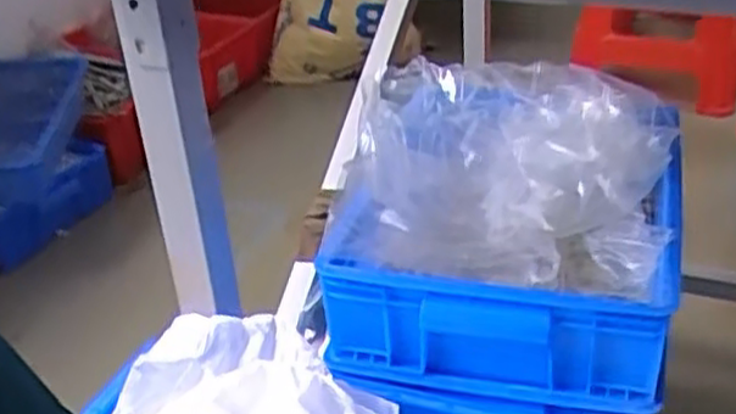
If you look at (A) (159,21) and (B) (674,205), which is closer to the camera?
(A) (159,21)

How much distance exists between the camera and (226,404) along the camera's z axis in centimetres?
63.4

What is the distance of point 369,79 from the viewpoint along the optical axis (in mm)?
873

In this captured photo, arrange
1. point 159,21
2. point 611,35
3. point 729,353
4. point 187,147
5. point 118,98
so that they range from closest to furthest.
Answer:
1. point 159,21
2. point 187,147
3. point 729,353
4. point 118,98
5. point 611,35

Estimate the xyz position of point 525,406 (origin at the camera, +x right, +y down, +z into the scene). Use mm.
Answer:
(135, 171, 727)

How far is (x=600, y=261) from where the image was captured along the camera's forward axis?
29.21 inches

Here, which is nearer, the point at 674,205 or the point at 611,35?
the point at 674,205

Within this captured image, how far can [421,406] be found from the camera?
0.721m

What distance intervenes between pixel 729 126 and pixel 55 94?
134.0 centimetres

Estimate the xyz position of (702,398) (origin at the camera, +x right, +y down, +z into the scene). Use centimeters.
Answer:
(45.1, 25.9, 112.9)

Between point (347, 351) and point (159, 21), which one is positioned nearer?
point (159, 21)

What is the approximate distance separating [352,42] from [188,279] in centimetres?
110.2

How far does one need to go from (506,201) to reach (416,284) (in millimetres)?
182

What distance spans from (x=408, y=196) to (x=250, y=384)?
235 millimetres

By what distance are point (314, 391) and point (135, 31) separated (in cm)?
28.8

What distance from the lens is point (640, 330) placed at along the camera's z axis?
66.6 cm

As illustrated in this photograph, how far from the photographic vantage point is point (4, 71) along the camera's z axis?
60.32 inches

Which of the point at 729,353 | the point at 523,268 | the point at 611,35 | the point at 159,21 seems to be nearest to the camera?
the point at 159,21

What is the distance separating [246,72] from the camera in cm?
202.9

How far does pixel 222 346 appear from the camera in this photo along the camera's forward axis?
2.199ft

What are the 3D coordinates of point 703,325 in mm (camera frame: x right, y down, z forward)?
(452, 160, 1128)

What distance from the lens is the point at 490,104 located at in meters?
0.959

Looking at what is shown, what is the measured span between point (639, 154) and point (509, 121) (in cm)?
15.5
